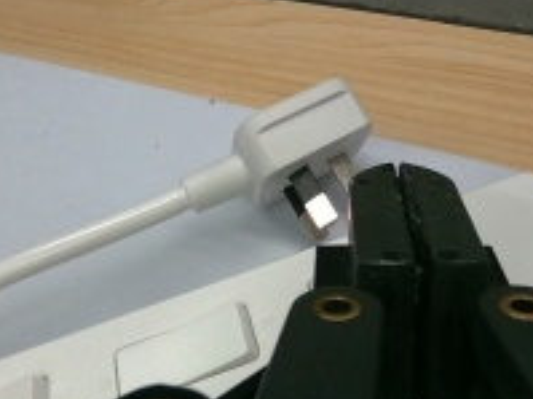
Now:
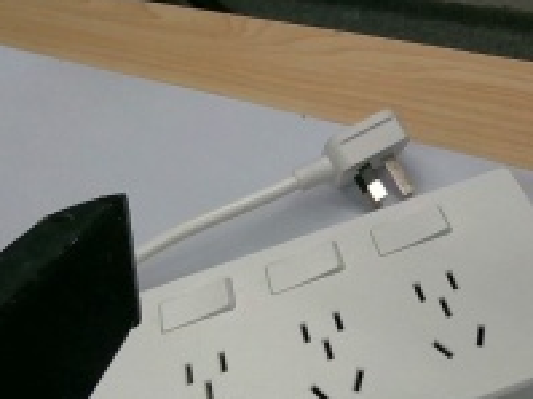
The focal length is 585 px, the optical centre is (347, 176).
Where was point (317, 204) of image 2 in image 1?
[224, 232]
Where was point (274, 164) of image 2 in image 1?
[163, 171]
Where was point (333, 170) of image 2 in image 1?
[248, 177]
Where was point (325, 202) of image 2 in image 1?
[237, 228]
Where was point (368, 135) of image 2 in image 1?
[305, 119]
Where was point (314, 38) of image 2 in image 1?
[238, 7]
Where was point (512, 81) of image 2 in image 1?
[506, 60]
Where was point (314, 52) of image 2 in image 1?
[237, 23]
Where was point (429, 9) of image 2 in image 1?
hidden
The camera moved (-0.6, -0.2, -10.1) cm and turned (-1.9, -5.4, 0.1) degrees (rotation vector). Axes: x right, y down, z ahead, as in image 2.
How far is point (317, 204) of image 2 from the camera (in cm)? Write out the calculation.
Match in image 1: (224, 232)
Lens distortion: small
Without the rotation = (224, 232) rotated by (1.9, 5.4, -0.1) degrees = (281, 212)
Shift in x = 281 - 317 = -36 px
Pixels from centre = 281 - 347 = -66 px
Depth = (focal length * move right - pixels from centre * move ahead) / shift = (585 * (-0.6) - (-66) * (-10.1)) / (-36) = (-351 - 666.6) / (-36) = -1017.6 / (-36) = 28.3 cm
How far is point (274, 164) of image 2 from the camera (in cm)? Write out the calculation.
Match in image 1: (163, 171)
Lens distortion: small
Without the rotation = (163, 171) rotated by (1.9, 5.4, -0.1) degrees = (222, 152)
Shift in x = 222 - 274 = -52 px
Pixels from centre = 222 - 347 = -125 px
Depth = (focal length * move right - pixels from centre * move ahead) / shift = (585 * (-0.6) - (-125) * (-10.1)) / (-52) = (-351 - 1262.5) / (-52) = -1613.5 / (-52) = 31.0 cm
